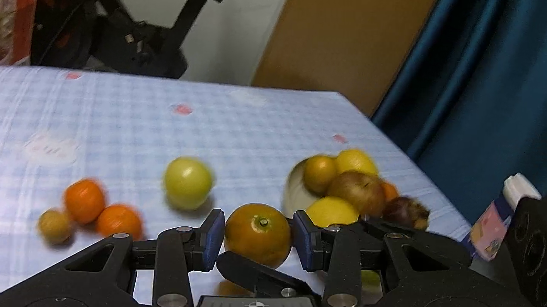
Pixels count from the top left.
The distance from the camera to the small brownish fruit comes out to 16.0 cm.
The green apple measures 4.3 cm across.
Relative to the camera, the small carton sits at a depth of 28.0 cm.
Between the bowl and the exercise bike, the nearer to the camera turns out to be the bowl.
